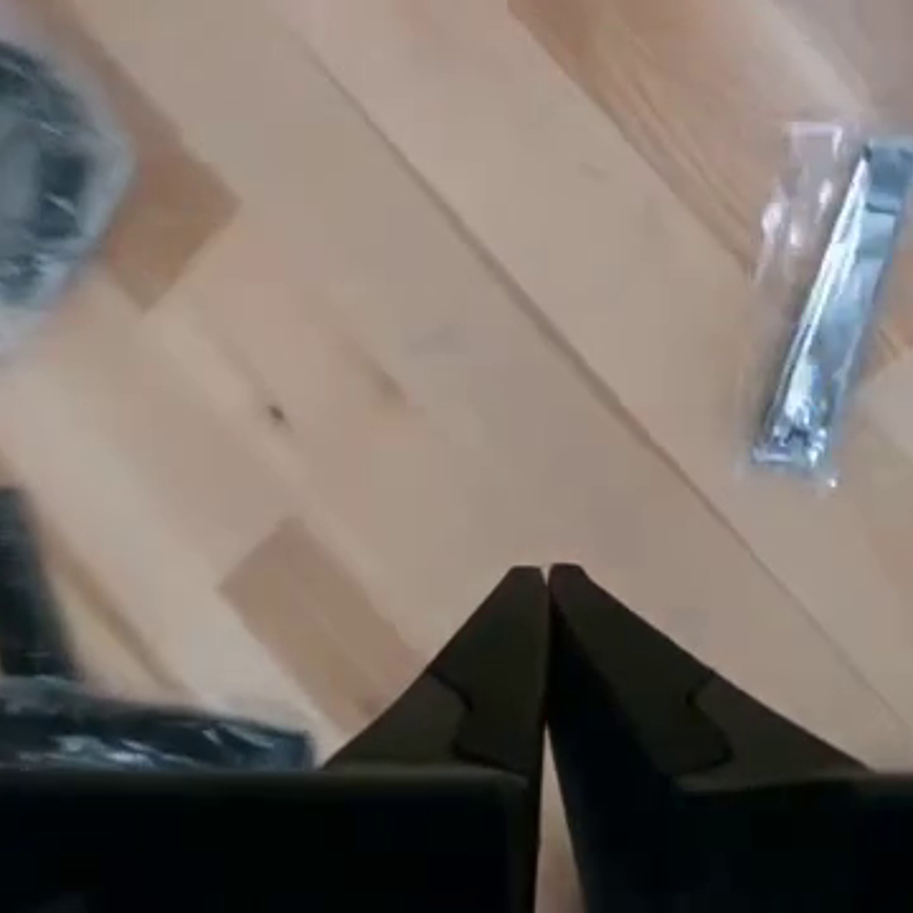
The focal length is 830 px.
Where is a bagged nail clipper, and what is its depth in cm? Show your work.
Pixel: (848, 188)
Endpoints: (765, 466), (861, 129)
Span in pixels = sqrt((861 - 765)^2 + (466 - 129)^2) = 350 px
Physical span ≈ 8.2 cm
Depth = focal length * physical span / span in pixels = 830 * 8.2 / 350 = 19.4 cm
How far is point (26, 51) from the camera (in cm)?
23.6
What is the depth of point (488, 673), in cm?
7.4
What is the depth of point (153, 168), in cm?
23.4
